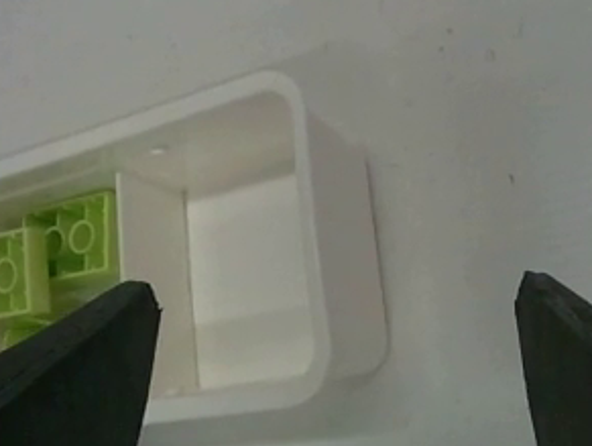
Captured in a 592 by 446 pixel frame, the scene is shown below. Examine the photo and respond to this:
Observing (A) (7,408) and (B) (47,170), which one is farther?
(B) (47,170)

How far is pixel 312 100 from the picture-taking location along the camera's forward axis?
0.307m

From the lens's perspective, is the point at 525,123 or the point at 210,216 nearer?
the point at 525,123

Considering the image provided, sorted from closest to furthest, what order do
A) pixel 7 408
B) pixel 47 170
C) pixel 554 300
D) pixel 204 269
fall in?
1. pixel 7 408
2. pixel 554 300
3. pixel 47 170
4. pixel 204 269

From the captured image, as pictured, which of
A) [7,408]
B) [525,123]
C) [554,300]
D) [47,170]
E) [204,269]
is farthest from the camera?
[204,269]

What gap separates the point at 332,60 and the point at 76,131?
0.439ft

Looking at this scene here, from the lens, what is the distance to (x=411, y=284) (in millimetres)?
275

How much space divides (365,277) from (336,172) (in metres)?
0.037

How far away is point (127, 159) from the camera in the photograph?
28.9cm

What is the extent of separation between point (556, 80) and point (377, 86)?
0.217 ft

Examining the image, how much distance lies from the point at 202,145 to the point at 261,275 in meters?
0.056

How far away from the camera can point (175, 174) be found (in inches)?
11.96

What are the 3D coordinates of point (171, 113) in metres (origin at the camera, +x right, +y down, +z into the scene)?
(-0.039, -0.035, 0.260)

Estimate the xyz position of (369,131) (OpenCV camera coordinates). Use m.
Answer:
(0.027, -0.033, 0.292)

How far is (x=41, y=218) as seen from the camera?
1.117 ft

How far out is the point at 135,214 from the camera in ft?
0.983

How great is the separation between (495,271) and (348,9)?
116 millimetres

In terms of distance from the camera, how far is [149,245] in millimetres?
303

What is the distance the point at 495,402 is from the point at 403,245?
0.200 ft

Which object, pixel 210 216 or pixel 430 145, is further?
pixel 210 216

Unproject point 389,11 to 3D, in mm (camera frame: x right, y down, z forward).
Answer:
(35, -79, 294)

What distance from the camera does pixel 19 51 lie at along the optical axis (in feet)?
1.322

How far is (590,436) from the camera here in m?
0.099
